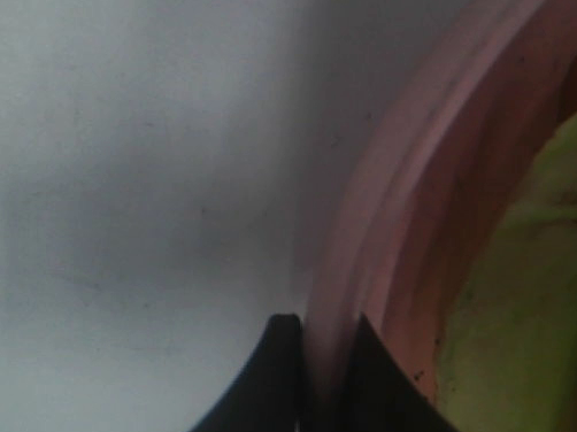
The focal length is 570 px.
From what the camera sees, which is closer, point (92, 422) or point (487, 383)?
point (487, 383)

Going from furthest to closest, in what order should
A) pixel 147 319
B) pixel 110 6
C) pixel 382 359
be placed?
pixel 147 319 → pixel 110 6 → pixel 382 359

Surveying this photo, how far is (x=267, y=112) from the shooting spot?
0.429ft

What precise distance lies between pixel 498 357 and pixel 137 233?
0.275 feet

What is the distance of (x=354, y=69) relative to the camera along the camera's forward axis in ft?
0.430

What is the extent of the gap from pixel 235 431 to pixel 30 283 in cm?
8.0

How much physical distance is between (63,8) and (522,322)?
110mm

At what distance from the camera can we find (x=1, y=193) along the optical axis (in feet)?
0.413

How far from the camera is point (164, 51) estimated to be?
0.399 ft

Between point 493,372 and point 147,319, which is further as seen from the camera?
point 147,319

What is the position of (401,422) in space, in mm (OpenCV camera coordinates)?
(15, 28, 77)

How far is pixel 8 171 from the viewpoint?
4.91 inches

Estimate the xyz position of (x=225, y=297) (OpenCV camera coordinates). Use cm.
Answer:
(-1.6, 2.0, 14.6)

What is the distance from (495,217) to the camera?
0.114 metres

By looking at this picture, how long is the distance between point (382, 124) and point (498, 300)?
0.048 m

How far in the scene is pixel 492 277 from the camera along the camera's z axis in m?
0.115

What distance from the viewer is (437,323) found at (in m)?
0.121

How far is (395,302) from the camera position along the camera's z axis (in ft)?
0.393

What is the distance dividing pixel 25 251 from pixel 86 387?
0.129 ft

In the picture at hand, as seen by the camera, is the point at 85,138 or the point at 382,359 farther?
the point at 85,138

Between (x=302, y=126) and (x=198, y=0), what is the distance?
35 millimetres

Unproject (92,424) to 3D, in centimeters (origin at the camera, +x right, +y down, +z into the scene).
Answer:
(-5.0, 5.3, 15.2)

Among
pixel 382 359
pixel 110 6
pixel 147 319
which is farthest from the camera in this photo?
pixel 147 319
